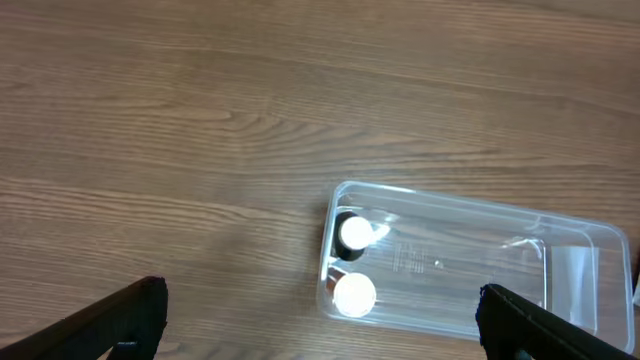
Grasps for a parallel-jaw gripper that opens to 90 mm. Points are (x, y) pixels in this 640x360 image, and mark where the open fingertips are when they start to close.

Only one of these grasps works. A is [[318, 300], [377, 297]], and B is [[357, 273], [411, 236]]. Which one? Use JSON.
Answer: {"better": "A", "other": "finger_hits_object"}

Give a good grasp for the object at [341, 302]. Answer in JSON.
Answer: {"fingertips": [[332, 320], [362, 263]]}

